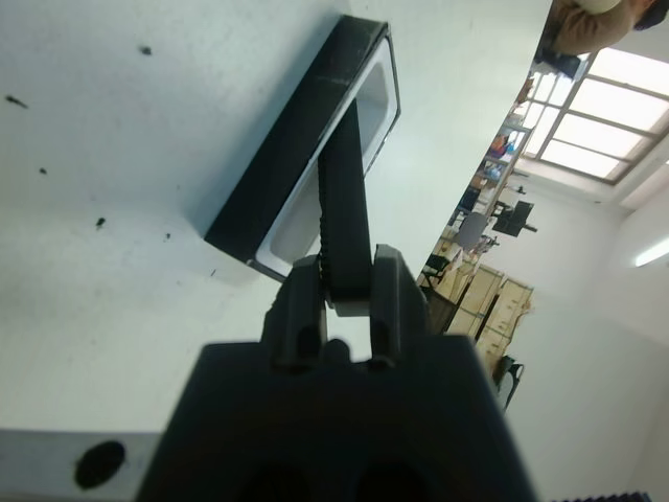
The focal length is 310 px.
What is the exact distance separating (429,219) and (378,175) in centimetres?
28.7

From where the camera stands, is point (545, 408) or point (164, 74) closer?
point (164, 74)

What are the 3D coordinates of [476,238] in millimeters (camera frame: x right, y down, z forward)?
(1203, -271, 2845)

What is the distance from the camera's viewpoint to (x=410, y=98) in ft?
0.717

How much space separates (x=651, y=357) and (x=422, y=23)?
405.2 centimetres

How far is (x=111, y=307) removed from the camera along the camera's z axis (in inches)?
3.68

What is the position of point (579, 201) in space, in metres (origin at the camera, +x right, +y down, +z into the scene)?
(3.185, -0.913, 4.187)

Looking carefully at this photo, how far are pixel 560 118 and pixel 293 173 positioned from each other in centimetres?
555.7

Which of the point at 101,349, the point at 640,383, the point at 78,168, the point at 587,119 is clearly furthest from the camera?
the point at 587,119

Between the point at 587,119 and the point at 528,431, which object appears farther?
the point at 587,119

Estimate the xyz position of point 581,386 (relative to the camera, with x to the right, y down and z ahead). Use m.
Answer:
(2.246, 1.119, 2.916)

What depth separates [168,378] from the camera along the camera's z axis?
13.0cm

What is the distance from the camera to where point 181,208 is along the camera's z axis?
0.327 feet

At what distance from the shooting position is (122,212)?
3.31 inches

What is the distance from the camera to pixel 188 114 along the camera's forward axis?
0.288 ft

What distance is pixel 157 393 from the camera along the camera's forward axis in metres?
0.128

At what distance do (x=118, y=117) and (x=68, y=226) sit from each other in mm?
29

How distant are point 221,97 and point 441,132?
29.6 centimetres

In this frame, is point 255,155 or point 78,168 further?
point 255,155

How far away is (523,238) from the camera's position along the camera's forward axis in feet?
13.438

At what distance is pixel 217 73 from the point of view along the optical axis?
9.0 cm

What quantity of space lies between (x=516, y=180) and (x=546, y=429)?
126.10 inches

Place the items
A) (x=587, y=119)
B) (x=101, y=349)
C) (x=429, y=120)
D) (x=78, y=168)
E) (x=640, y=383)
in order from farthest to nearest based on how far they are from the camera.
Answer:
(x=587, y=119) > (x=640, y=383) > (x=429, y=120) > (x=101, y=349) > (x=78, y=168)
